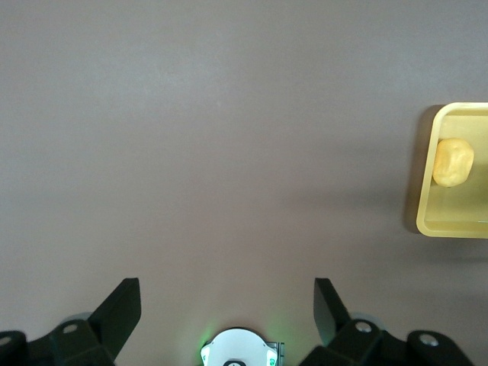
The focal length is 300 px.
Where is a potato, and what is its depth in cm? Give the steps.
Pixel: (454, 155)
Opposite edges: (448, 186), (458, 138)
Apparent size = sqrt((458 - 448)^2 + (186 - 138)^2) = 49 px
Actual size ≈ 9.0 cm
Depth = focal length * actual size / apparent size = 300 * 9.0 / 49 = 55.1 cm
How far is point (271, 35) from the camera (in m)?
0.54
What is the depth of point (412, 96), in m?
0.55
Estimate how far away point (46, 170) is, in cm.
64.7
